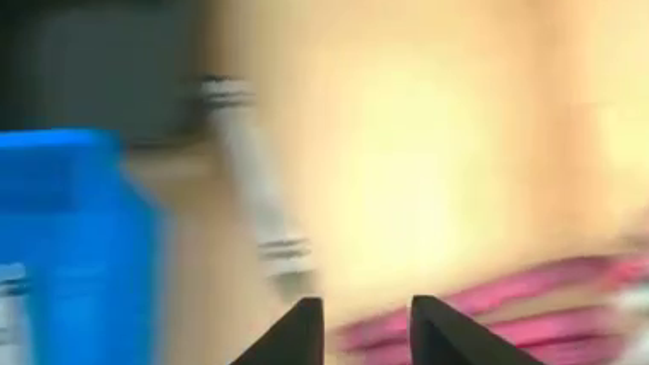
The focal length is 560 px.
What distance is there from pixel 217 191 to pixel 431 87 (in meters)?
0.087

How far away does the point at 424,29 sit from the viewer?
20.7 cm

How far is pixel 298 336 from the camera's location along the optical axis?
8.3cm

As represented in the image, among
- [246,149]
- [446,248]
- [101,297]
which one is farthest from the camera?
[246,149]

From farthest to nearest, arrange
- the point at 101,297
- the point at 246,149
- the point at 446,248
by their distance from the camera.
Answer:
the point at 246,149 → the point at 446,248 → the point at 101,297

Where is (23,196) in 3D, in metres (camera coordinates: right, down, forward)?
(-0.112, 0.005, 0.204)

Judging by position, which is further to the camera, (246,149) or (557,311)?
(246,149)

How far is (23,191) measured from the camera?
0.199 metres

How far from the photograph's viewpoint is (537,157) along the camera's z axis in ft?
0.618

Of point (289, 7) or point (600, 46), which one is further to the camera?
point (289, 7)

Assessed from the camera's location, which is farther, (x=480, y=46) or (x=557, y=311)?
(x=480, y=46)

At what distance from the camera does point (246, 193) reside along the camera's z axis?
206 millimetres

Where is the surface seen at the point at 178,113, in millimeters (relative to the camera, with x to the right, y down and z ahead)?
(-57, -27, 218)

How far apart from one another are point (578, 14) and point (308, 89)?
9.8cm

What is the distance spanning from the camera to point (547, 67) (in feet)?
0.638

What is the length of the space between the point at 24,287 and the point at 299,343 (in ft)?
0.575

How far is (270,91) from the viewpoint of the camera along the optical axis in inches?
8.42

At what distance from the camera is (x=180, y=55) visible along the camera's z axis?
0.224 metres

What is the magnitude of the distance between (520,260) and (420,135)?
5.4 cm

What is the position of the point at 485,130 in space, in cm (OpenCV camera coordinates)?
(5.6, -1.8, 19.4)

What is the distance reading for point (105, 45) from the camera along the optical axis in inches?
9.16

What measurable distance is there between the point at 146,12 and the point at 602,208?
0.188 metres

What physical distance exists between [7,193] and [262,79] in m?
0.103
